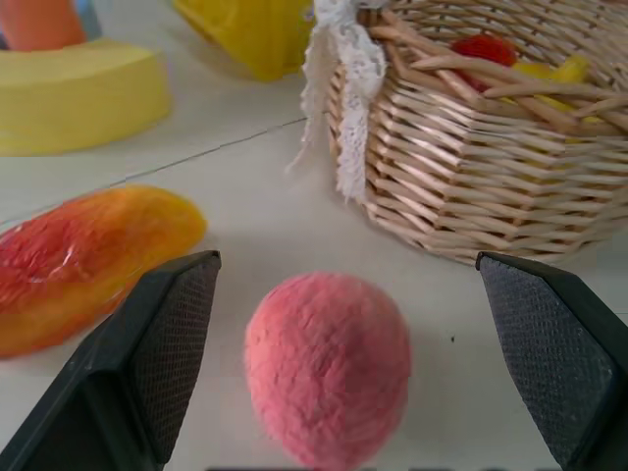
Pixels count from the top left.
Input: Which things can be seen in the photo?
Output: Pink round object, red-and-yellow fruit-like object, wicker basket, yellow items, gripper fingers
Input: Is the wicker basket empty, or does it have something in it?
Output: It has some red and yellow items in it.
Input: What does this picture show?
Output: A robot gripper's two dark fingers are positioned on either side of a round pink object on a pale surface, with a wicker basket and other colorful items nearby.
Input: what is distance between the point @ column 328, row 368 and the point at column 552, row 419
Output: Just about 2.2 inches.
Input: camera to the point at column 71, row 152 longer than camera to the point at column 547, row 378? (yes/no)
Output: yes
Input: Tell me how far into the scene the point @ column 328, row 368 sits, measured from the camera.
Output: It's 4.3 inches away.
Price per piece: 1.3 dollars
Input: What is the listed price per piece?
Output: 1.3 dollars
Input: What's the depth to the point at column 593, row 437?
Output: Roughly 2.4 inches.
